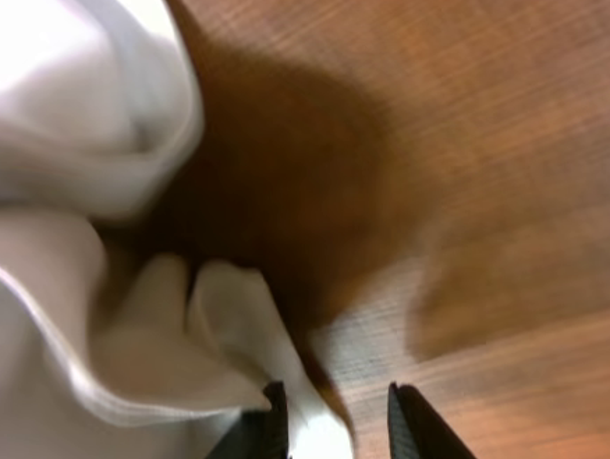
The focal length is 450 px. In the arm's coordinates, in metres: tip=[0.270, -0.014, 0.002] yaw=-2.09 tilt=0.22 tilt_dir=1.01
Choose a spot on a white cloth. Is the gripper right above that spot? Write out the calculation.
White cloth: pixel (28, 77)
Going straight down, the gripper lands at: (361, 357)
Error right in the picture ≈ -0.067 m
Error up in the picture ≈ 0.063 m
Picture right, in the arm's axes = (cos(yaw), sin(yaw)) = (cos(-2.09), sin(-2.09)) = (-0.496, -0.868)
Picture up, in the arm's axes = (-sin(yaw), cos(yaw)) = (0.868, -0.496)
Move = error right × picture right + error up × picture up = -0.067 × (-0.496, -0.868) + 0.063 × (0.868, -0.496) = (0.088, 0.027) m
Goal = tip + move = (0.270, -0.014) + (0.088, 0.027) = (0.358, 0.013) m
Distance to move = √(0.088² + 0.027²) = 0.092 m
Lined up (within 0.02 m)? 0.092 ≥ 0.02, so no
